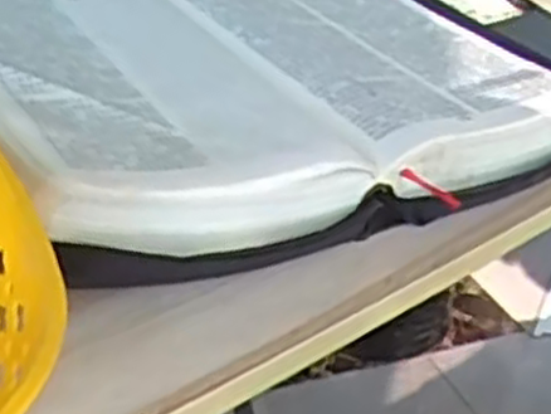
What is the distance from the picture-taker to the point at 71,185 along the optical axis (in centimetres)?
31.5

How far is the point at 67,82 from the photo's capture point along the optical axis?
39.5 cm

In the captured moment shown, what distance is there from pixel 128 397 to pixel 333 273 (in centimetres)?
11.1

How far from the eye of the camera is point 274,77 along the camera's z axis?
0.458 meters

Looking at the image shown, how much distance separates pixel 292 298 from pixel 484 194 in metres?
0.122

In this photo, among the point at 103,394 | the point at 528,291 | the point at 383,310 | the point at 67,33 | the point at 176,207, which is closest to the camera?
the point at 103,394

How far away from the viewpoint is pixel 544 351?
117.2cm

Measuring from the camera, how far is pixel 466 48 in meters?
0.525

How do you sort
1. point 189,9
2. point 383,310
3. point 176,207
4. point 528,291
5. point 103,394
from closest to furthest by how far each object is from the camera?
point 103,394 → point 176,207 → point 383,310 → point 189,9 → point 528,291

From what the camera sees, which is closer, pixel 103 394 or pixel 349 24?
pixel 103 394

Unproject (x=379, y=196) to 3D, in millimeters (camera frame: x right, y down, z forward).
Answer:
(45, -4, 414)

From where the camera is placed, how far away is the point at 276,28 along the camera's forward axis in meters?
0.498

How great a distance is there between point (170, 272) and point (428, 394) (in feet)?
2.611

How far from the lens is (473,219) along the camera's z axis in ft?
1.398

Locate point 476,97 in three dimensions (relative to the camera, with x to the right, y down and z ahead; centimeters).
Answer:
(9.8, -5.4, 46.7)

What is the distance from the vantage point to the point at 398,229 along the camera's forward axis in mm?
423

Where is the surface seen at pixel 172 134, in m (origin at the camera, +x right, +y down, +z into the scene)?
(-0.042, -0.030, 0.385)

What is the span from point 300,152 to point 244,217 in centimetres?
3.6

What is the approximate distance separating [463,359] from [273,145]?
80.2 cm

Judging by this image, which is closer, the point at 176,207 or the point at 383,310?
the point at 176,207

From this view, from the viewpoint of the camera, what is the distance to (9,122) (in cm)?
34.7

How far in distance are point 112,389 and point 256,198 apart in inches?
3.85

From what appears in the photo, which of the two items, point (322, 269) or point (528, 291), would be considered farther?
point (528, 291)
